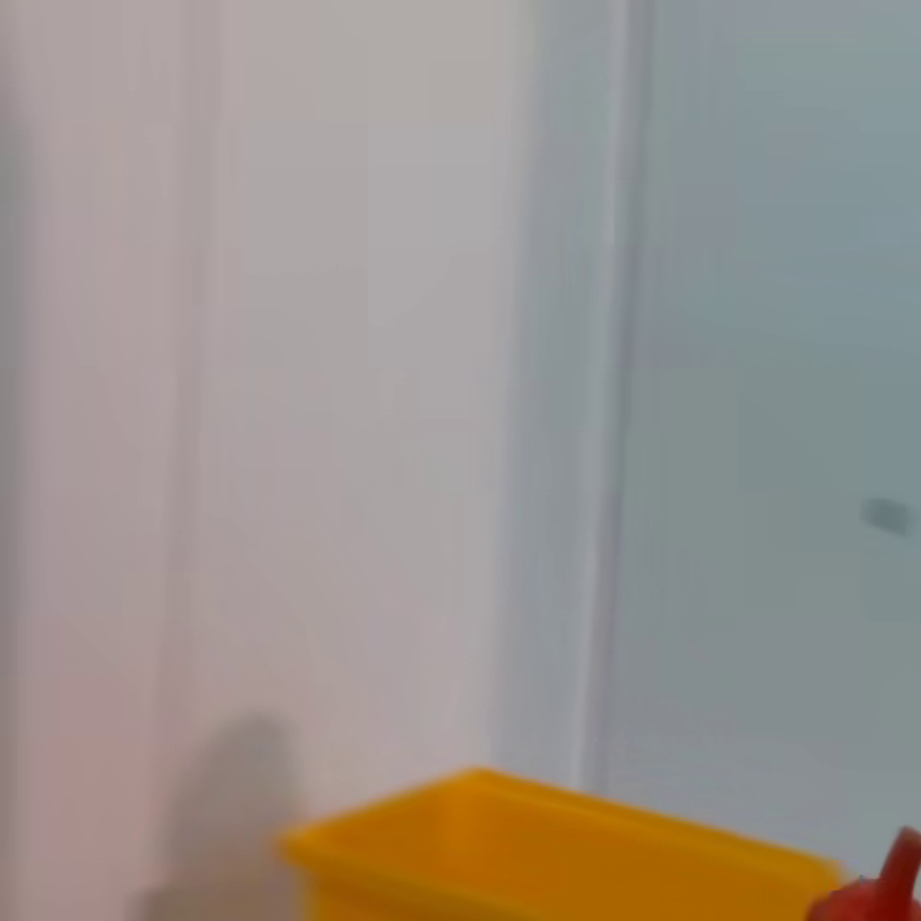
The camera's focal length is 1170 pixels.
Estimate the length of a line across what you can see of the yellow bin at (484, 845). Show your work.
Actual span ≈ 19.3 cm
Edge pixels: (286, 846), (766, 846)
Span in the image = 766 − 286 = 480 px
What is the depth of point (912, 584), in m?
0.75
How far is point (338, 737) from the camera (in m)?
0.60
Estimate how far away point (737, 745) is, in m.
0.79
